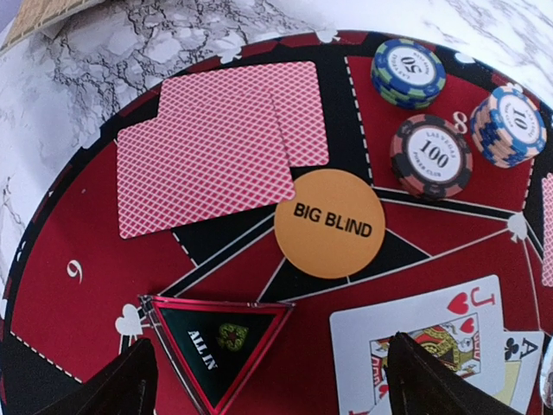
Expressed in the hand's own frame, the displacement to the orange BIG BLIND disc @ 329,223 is 2.5 cm to the right, 2.5 cm up and 4.9 cm forward.
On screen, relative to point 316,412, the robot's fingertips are higher.
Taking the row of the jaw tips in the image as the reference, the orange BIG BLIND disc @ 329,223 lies above it.
